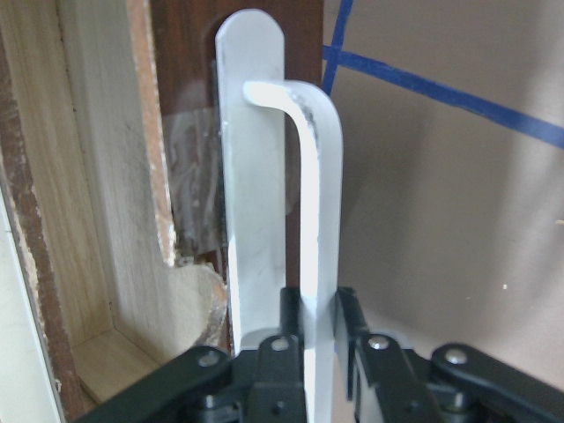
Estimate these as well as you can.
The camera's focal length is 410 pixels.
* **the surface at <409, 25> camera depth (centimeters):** 24.9
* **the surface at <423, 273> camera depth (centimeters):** 29.0
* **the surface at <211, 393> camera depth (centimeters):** 10.0
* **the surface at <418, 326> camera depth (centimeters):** 30.5
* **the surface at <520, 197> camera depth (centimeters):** 23.4
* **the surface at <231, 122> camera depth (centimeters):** 13.5
